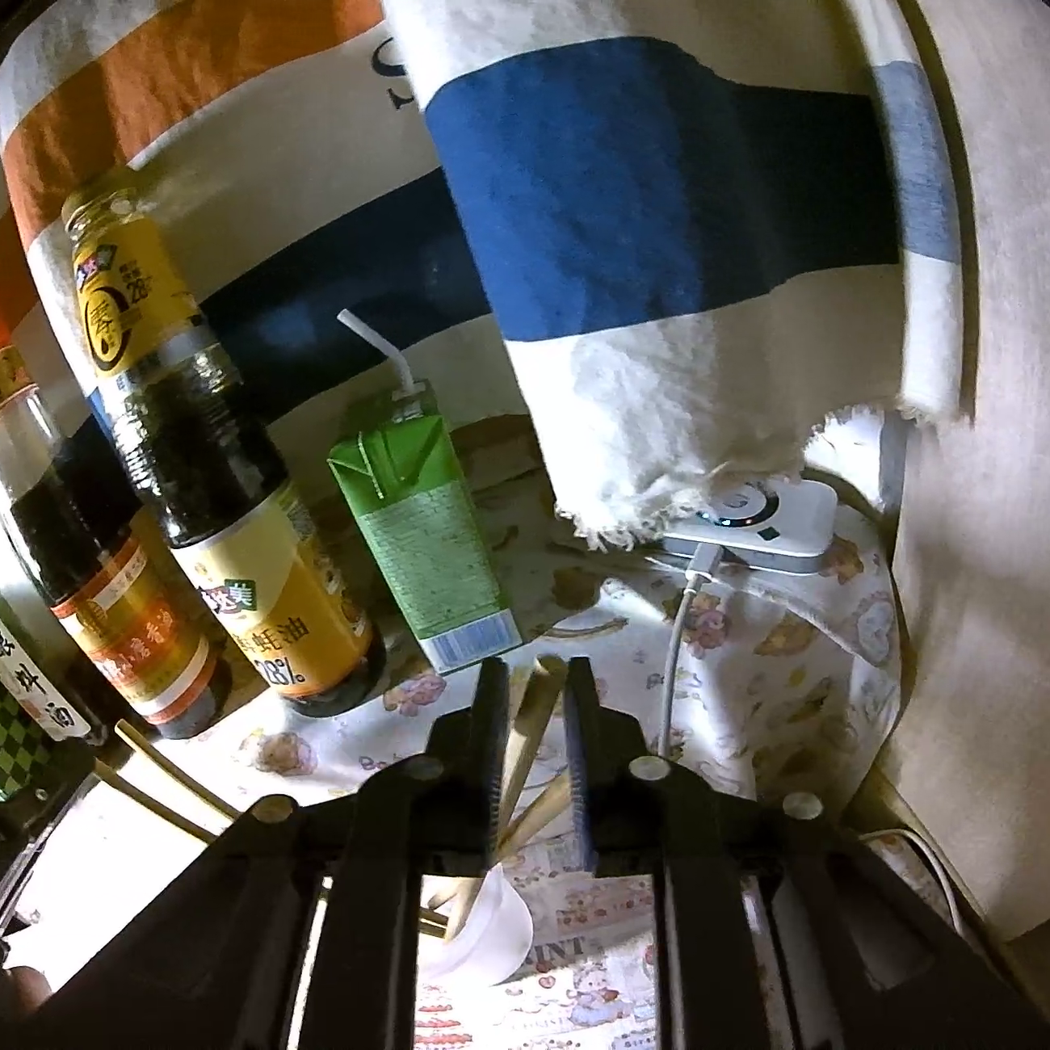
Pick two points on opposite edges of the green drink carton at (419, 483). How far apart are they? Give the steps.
True size ≈ 4.2 cm
Opposite edges: (350, 510), (461, 467)
Size in pixels = √((461 − 350)² + (510 − 467)²) = 119 px
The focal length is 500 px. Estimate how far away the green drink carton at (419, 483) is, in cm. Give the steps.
Depth = focal length × true size ÷ size in pixels = 500 × 4.2 ÷ 119 = 17.6 cm
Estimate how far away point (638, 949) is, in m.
0.198
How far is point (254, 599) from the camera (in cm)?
16.5
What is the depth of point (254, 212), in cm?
13.7
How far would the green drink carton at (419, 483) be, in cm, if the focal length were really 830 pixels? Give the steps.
Depth = focal length × true size ÷ size in pixels = 830 × 4.2 ÷ 119 = 29.3 cm
